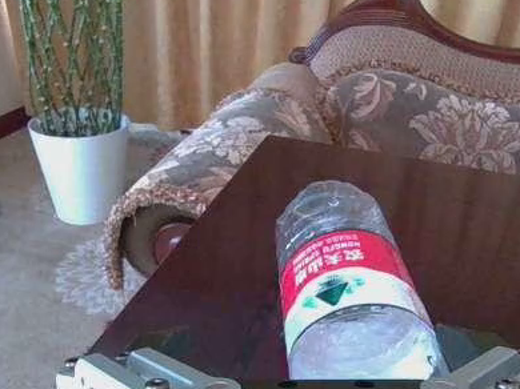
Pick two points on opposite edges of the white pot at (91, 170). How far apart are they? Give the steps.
Actual size: about 26.6 cm
Edge pixels: (43, 172), (124, 169)
Size in the image = sqrt((124 - 43)^2 + (172 - 169)^2) = 81 px
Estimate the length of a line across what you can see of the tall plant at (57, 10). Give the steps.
Actual size: about 28.7 cm
Edge pixels: (22, 12), (121, 9)
Size in the image = sqrt((121 - 22)^2 + (12 - 9)^2) = 99 px
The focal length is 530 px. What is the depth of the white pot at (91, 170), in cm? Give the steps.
Depth = focal length * actual size / size in the image = 530 * 26.6 / 81 = 174.0 cm
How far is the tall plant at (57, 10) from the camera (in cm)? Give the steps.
Depth = focal length * actual size / size in the image = 530 * 28.7 / 99 = 153.6 cm
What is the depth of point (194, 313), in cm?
29.6
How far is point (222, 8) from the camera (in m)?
2.157
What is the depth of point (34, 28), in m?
1.612
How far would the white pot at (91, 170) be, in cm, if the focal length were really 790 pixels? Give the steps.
Depth = focal length * actual size / size in the image = 790 * 26.6 / 81 = 259.4 cm
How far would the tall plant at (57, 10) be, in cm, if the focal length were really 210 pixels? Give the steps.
Depth = focal length * actual size / size in the image = 210 * 28.7 / 99 = 60.9 cm
